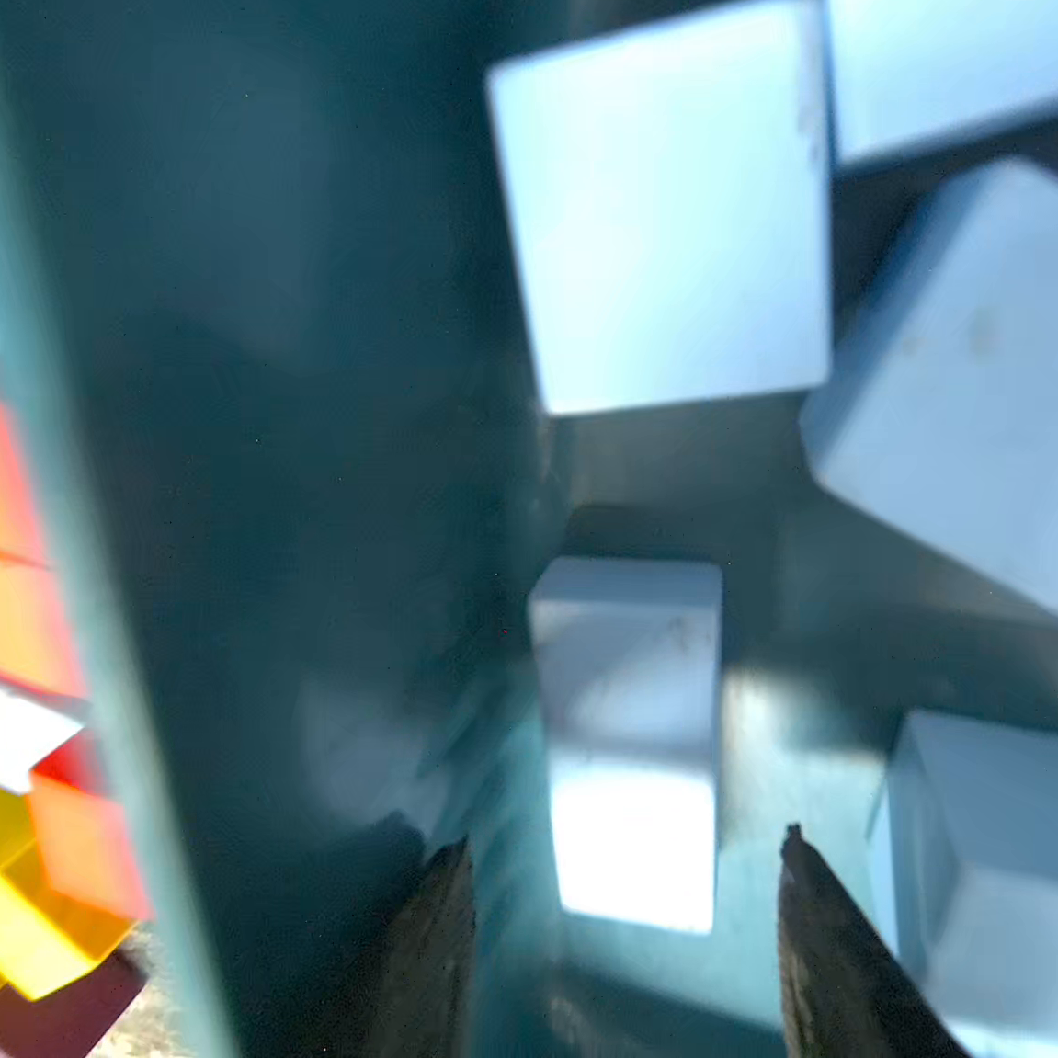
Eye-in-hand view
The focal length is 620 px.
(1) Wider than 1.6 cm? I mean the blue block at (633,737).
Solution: Yes
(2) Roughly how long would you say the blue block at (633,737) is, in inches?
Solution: 2.4 in
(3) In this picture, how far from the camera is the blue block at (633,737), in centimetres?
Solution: 9.6 cm
